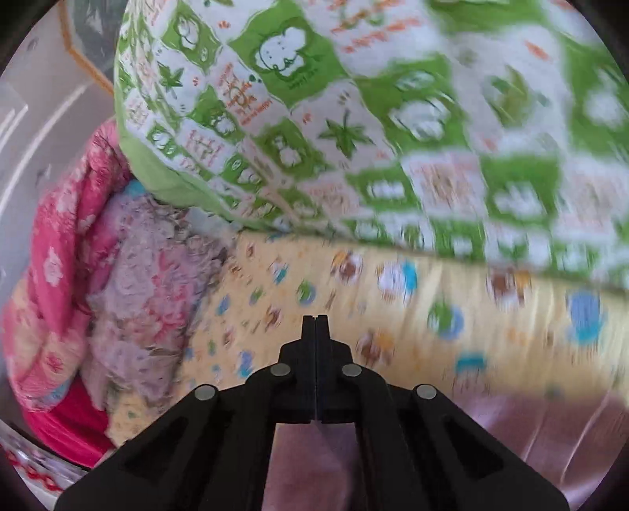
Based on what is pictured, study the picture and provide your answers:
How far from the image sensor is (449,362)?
0.437ft

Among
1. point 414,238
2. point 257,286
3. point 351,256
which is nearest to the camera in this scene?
point 414,238

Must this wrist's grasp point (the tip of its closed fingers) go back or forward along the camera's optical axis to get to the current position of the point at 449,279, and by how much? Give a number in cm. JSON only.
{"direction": "forward", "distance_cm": 2.7}

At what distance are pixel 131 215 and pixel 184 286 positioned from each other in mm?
219

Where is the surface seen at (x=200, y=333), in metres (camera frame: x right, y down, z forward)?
(-0.199, 0.132, 0.387)

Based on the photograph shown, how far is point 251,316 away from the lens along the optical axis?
29.8cm

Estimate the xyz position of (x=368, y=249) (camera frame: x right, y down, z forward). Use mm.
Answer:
(51, -9, 216)

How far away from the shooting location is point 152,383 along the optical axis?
366 millimetres

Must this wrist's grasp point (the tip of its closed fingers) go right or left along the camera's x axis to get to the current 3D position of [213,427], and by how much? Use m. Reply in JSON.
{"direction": "left", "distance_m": 0.031}

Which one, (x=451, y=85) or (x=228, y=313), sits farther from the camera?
(x=228, y=313)

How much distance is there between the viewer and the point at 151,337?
36.9cm

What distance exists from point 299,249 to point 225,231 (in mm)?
217

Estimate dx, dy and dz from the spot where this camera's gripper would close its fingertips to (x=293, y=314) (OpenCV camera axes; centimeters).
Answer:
(-2.0, 2.1, 11.9)

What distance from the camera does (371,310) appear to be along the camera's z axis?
0.193 meters

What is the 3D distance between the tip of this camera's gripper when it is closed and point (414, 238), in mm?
107

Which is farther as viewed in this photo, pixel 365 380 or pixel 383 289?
pixel 383 289

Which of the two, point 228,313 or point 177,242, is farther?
point 177,242

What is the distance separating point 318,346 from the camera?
0.096 m

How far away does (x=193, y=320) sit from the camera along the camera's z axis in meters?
0.406

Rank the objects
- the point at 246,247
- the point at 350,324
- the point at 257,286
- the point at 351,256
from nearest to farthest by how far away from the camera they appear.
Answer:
the point at 350,324 → the point at 351,256 → the point at 257,286 → the point at 246,247

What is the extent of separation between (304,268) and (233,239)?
0.218 m

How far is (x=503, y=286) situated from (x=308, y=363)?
0.135m

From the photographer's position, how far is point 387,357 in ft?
0.546

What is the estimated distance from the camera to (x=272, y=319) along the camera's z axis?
268 millimetres

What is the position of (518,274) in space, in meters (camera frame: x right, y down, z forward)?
(0.137, 0.010, 0.117)

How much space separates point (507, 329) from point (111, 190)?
640 mm

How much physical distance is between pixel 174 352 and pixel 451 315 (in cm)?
45.0
